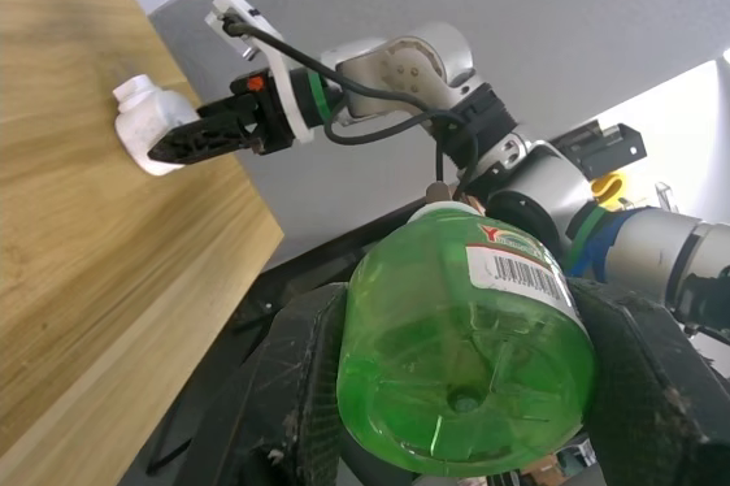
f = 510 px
### Does the bottle near (465, 374) measure less than 9 centimetres from side to side?
yep

### How far from the camera would you say the bottle near (465, 374) is? Reply in plain English.
Around 7.9 centimetres.

